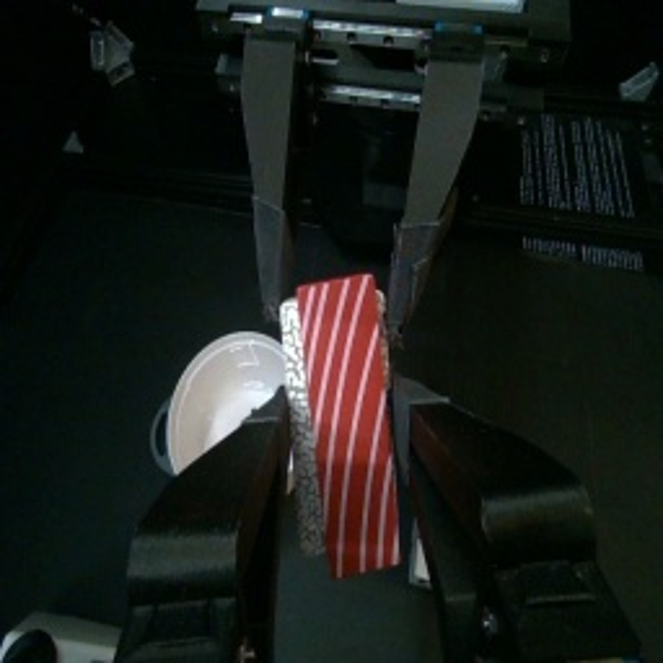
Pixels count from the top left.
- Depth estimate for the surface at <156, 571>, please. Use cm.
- 7 cm.
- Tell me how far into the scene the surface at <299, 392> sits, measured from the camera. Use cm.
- 13 cm.
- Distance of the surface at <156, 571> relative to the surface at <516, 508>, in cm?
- 6 cm.
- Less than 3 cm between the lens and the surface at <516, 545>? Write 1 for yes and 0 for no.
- 0
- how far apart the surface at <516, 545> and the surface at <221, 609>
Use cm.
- 5 cm.
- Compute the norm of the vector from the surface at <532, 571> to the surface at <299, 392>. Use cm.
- 8 cm.
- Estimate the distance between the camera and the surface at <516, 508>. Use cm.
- 7 cm.
